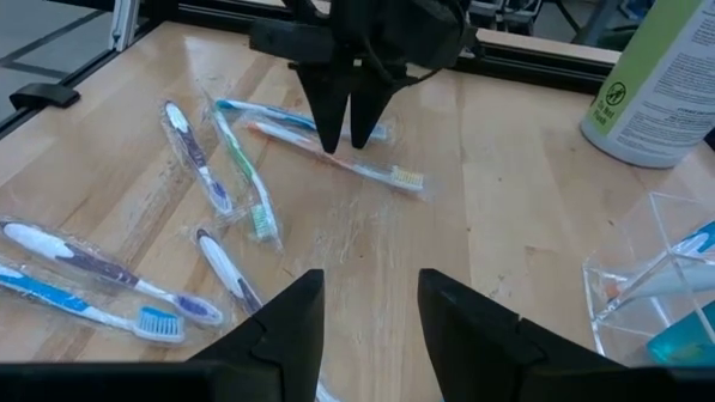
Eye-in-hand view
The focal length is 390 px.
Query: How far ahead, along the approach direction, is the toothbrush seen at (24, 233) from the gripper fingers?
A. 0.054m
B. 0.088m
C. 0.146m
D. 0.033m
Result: C.
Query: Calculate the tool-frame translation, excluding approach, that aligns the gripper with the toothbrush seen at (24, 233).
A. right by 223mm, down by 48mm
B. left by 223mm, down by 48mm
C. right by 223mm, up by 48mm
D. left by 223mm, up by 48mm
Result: B.
